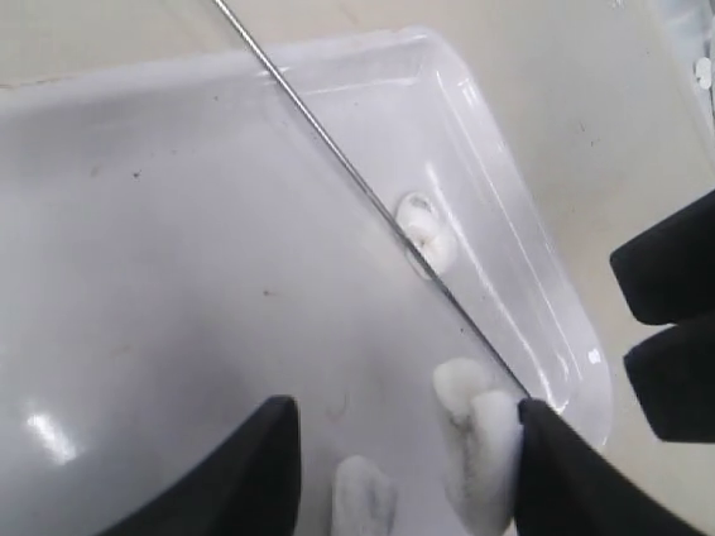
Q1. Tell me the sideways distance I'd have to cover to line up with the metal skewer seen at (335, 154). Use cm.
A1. 2.4 cm left

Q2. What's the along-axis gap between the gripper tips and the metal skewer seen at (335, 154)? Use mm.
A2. 102 mm

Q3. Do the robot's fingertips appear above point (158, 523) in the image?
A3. yes

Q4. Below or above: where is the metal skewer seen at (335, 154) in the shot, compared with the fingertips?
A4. above

